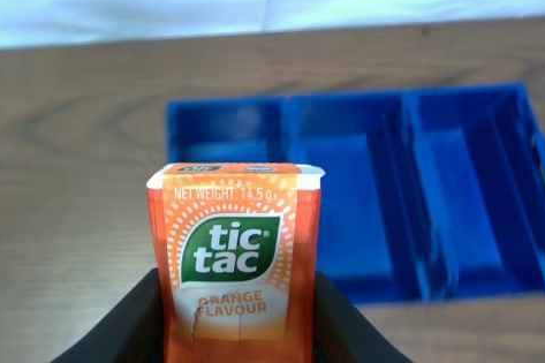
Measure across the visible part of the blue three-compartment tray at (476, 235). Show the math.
True size ≈ 17.1 cm
Edges: (371, 93), (381, 302)
Size in the image = √((381 − 371)² + (302 − 93)²) = 209 px
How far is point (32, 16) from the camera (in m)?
0.35
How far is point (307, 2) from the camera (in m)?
0.36
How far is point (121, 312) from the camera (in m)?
0.07
